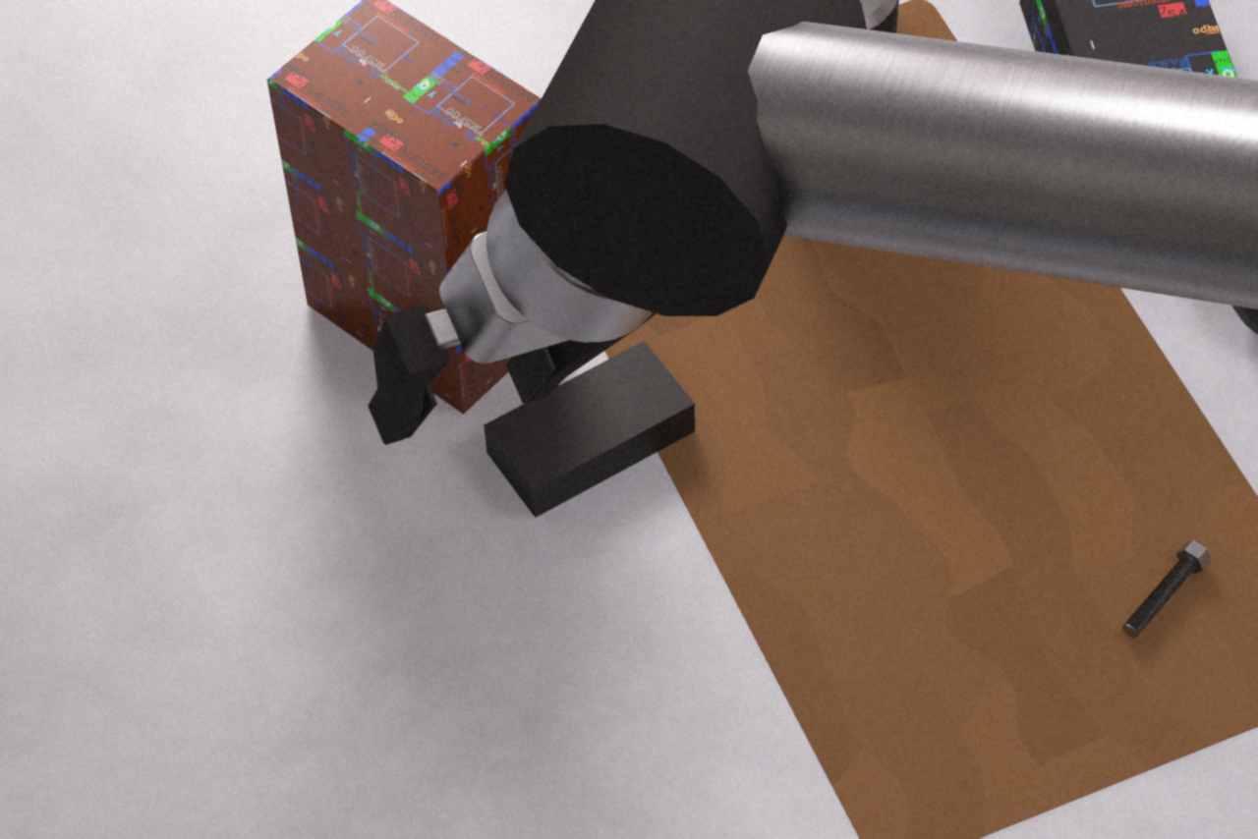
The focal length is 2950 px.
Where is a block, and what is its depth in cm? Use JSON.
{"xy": [590, 428], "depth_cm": 132.8}
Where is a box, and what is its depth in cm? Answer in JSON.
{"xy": [393, 171], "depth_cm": 124.4}
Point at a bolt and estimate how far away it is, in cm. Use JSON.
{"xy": [1155, 601], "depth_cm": 128.5}
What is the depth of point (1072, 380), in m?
1.365
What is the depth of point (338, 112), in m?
1.256
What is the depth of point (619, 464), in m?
1.336
